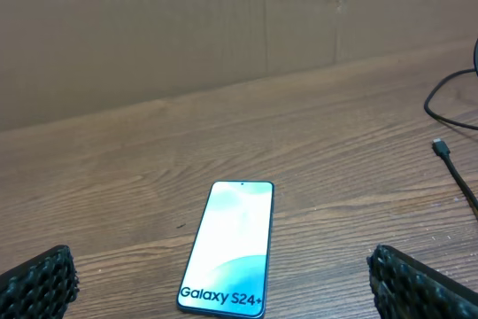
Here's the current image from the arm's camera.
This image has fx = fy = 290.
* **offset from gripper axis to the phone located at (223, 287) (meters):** right 0.008 and down 0.133
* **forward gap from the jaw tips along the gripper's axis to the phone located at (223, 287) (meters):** 0.101
